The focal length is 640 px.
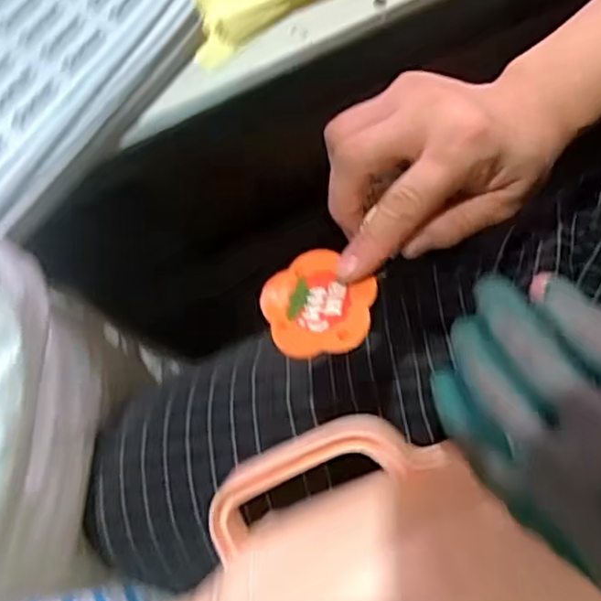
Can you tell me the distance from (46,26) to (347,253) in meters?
0.284

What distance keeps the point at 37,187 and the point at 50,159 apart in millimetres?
20

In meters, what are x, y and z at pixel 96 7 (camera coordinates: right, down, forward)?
(-0.140, -0.203, 0.425)

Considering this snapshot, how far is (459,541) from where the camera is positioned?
12.33 inches

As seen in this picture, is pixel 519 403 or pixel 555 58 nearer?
pixel 519 403

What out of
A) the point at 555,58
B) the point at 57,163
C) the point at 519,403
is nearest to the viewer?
the point at 519,403

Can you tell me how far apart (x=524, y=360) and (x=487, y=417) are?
2.9 cm

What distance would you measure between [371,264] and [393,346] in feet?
0.451

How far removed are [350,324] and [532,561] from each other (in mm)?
136

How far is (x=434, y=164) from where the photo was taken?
0.289 meters

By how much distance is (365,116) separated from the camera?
30.7cm

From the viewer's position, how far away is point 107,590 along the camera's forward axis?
448mm

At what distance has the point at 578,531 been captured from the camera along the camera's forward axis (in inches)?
10.16

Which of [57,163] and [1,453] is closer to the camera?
[1,453]

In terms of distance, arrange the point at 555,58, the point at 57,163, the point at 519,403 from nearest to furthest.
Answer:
the point at 519,403
the point at 555,58
the point at 57,163

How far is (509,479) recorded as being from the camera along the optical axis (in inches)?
10.63

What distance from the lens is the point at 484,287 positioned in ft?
1.018

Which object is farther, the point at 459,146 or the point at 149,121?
the point at 149,121

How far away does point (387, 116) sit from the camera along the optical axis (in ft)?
0.998

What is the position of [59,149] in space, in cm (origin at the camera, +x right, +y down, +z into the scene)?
(-15.7, -10.0, 41.7)

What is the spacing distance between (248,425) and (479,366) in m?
0.192

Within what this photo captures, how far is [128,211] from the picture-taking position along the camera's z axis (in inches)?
34.35

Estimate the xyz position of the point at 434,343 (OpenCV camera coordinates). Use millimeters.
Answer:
(89, 26, 421)
